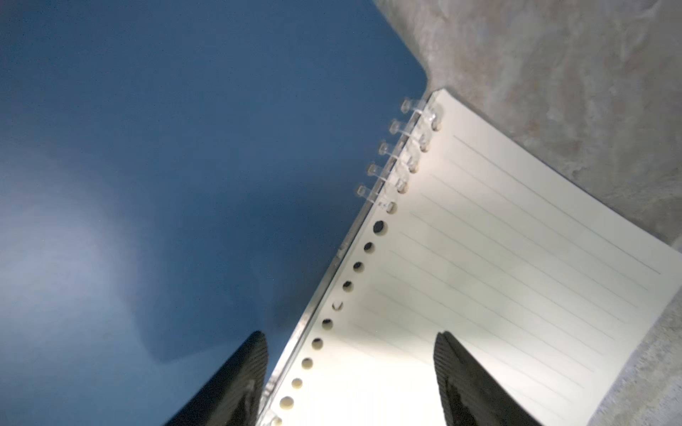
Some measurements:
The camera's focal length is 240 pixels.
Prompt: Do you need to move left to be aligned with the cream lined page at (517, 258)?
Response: nope

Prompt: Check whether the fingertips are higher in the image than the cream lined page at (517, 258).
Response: Nope.

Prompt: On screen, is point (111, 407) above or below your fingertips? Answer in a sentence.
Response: Point (111, 407) appears below the fingertips in the picture.

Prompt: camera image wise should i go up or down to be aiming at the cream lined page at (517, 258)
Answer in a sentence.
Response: In the wrist camera image, pointing straight at the cream lined page at (517, 258) requires the gripper to move up.

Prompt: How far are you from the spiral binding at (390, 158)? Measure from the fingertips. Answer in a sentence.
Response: The Euclidean distance from the gripper fingertips to the spiral binding at (390, 158) is 8 cm.

